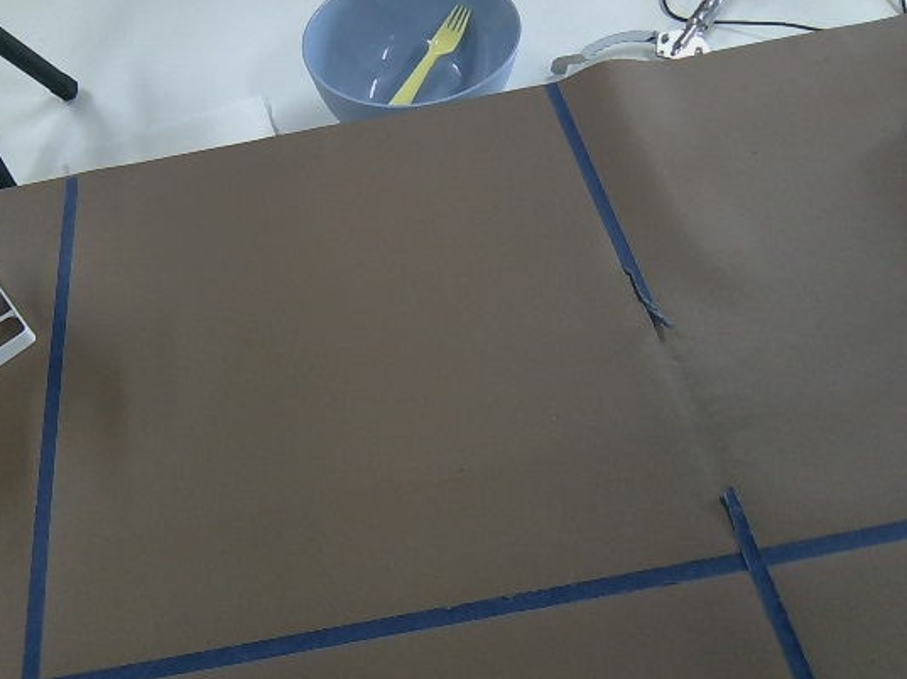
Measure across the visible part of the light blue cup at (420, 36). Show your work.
Real span ~ 19.6 cm
Edges: (304, 60), (519, 17)
Span in the image = sqrt((519 - 304)**2 + (60 - 17)**2) = 219 px
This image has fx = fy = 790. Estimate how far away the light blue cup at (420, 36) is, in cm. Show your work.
Distance from the camera = focal length * real span / span in the image = 790 * 19.6 / 219 = 70.7 cm
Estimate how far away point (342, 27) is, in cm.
74.4
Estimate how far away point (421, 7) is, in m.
0.76
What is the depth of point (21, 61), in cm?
79.4
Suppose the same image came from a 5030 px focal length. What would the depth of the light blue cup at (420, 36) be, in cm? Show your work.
Distance from the camera = focal length * real span / span in the image = 5030 * 19.6 / 219 = 450.2 cm
